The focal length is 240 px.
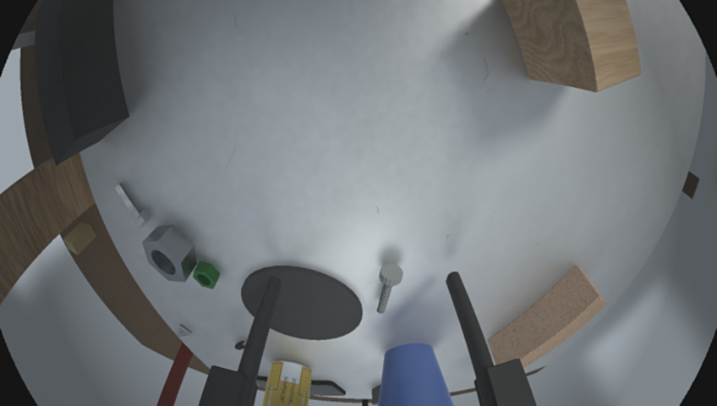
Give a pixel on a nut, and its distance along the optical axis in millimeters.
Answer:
(207, 271), 144 millimeters

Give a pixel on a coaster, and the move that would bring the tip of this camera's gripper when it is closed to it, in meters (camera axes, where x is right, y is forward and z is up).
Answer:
[305, 303], offset (-0.042, 0.025, -0.026)

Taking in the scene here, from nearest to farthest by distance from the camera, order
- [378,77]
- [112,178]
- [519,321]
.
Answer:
[378,77]
[112,178]
[519,321]

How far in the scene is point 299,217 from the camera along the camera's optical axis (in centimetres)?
12.8

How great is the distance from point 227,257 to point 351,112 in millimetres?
128

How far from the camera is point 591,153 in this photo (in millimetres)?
101

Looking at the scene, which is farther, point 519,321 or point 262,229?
point 519,321

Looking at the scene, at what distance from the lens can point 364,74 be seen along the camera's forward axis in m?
0.091

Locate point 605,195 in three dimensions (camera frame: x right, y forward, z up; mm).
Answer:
(202, 117, 6)

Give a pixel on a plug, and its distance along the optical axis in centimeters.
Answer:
(240, 345), 20.8 centimeters

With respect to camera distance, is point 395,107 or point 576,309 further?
point 576,309

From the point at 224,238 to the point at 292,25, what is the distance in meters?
0.131

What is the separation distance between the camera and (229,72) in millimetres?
88

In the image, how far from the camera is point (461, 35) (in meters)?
0.079

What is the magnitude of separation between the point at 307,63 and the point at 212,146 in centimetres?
6.6

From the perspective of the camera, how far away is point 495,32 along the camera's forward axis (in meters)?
0.076

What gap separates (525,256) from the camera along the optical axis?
0.145 m

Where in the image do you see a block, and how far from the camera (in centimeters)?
(562,54), 5.4 centimeters

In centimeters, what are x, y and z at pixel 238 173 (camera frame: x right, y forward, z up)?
(-6.4, 11.4, 1.6)

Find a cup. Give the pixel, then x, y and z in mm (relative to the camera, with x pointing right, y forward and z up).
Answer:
(413, 378), at (48, 165, -156)

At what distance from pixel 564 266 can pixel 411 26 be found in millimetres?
227

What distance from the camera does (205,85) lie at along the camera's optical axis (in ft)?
0.294

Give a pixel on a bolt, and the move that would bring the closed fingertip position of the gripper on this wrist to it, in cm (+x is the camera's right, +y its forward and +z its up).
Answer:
(390, 278), offset (1.5, -0.3, 0.4)
